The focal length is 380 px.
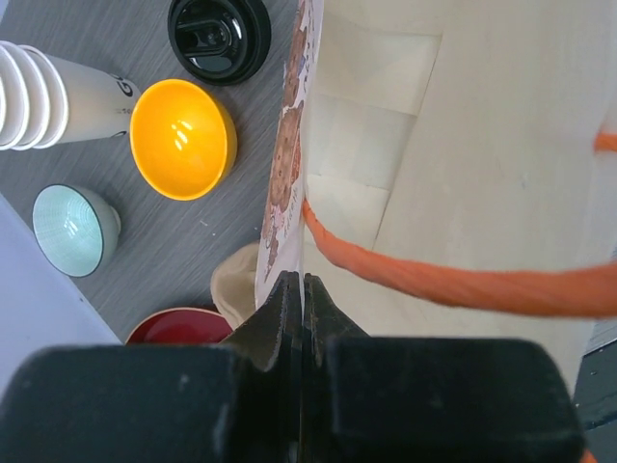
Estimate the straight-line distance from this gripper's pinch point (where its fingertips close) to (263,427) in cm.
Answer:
9.6

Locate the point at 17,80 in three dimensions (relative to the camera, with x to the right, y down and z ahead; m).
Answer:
(-0.226, -0.119, 0.291)

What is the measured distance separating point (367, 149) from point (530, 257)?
0.169 metres

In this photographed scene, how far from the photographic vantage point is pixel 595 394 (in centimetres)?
33.4

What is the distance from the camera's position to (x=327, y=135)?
0.345 m

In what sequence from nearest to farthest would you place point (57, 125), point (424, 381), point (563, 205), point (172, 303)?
1. point (424, 381)
2. point (563, 205)
3. point (57, 125)
4. point (172, 303)

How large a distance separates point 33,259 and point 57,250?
0.595 ft

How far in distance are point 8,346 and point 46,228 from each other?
182 millimetres

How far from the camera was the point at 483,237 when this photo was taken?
33.3cm

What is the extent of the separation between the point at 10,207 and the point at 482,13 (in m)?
0.681

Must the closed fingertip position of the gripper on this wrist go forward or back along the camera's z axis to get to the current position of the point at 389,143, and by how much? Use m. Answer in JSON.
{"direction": "forward", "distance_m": 0.190}

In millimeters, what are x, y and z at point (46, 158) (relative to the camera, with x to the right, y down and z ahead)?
(-351, -100, 501)

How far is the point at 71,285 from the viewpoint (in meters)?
0.609

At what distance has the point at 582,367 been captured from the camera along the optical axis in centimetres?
33.3

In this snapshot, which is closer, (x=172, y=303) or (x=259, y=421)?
(x=259, y=421)

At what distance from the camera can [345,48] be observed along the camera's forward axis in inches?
12.93

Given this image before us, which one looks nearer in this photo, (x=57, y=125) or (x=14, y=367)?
(x=57, y=125)

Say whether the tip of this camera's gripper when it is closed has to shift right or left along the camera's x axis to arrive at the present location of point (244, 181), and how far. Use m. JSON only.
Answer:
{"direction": "left", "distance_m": 0.066}

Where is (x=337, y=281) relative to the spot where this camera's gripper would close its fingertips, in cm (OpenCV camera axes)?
(3.2, 3.0, 23.3)

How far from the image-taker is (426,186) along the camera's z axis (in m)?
0.339

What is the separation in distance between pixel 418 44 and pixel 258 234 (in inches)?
9.45

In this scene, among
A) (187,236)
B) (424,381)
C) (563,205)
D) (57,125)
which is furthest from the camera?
(187,236)

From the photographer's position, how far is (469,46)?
30.4 centimetres

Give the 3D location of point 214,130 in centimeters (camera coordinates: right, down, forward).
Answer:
(-9.4, -10.2, 37.5)

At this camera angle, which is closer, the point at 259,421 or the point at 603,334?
the point at 259,421

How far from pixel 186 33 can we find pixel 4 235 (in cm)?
48.1

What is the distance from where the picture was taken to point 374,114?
1.104ft
